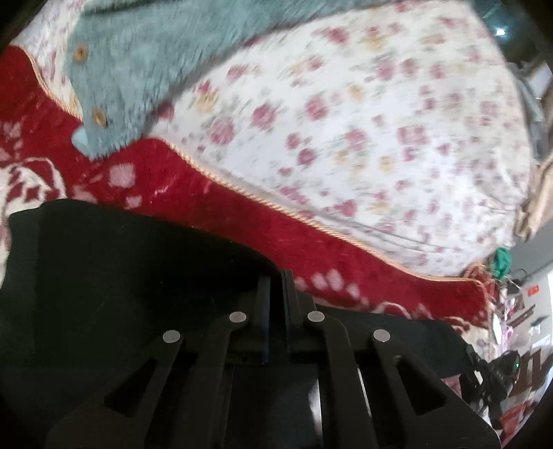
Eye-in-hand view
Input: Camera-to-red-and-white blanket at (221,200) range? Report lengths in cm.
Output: about 23 centimetres
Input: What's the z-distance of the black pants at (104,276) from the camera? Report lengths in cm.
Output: about 10 centimetres
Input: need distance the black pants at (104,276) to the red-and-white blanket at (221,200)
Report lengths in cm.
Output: about 16 centimetres
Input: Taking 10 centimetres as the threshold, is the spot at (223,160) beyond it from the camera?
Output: yes
